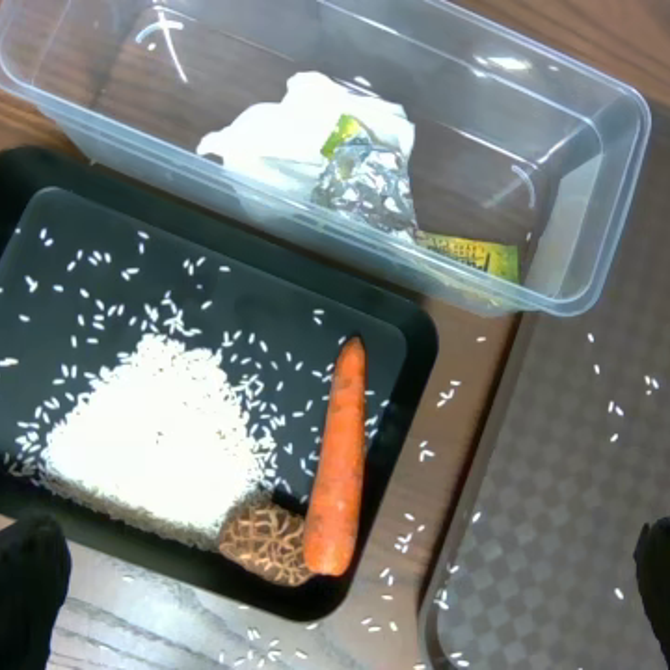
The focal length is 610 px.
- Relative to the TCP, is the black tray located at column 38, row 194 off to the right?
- no
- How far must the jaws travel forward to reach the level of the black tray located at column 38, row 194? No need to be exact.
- Approx. 11 in.
